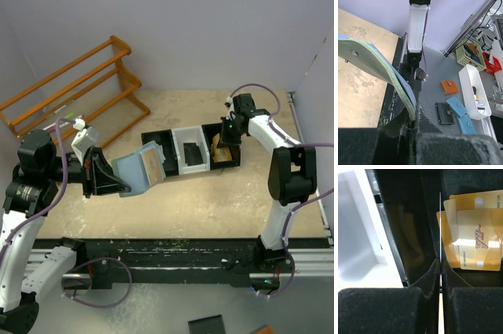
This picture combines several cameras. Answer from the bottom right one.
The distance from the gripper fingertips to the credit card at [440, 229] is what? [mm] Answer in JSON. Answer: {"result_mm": 59}
